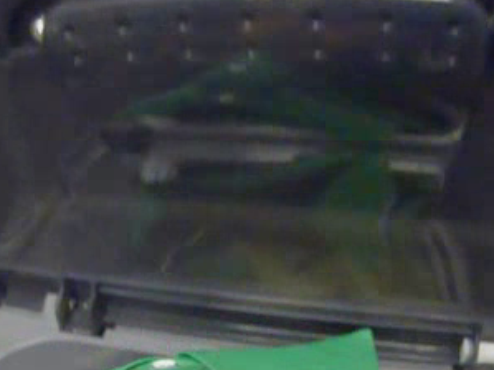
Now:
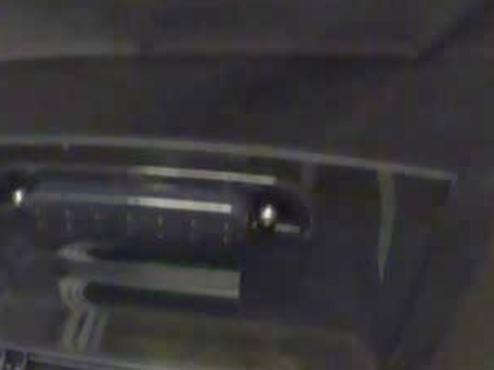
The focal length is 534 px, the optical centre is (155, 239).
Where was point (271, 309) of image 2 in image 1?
[479, 202]
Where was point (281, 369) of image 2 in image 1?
[475, 297]
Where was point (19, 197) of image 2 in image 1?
[41, 26]
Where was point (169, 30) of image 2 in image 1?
out of view
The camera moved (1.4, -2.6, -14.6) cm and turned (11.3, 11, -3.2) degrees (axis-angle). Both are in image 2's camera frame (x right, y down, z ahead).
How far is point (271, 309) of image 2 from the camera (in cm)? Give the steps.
Match in image 1: (479, 202)
Lens distortion: too large to triangulate
Estimated depth: about 35.0 cm
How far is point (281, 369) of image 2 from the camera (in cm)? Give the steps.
Match in image 1: (475, 297)
Lens distortion: too large to triangulate
Estimated depth: about 37.0 cm
